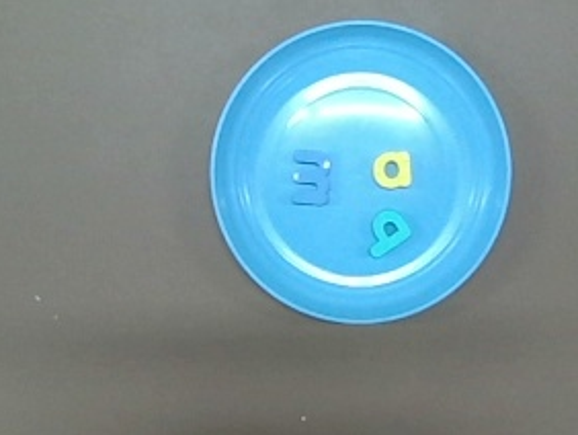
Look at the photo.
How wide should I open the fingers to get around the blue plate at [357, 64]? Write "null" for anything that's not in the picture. 0.199 m
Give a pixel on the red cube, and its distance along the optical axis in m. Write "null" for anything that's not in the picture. null
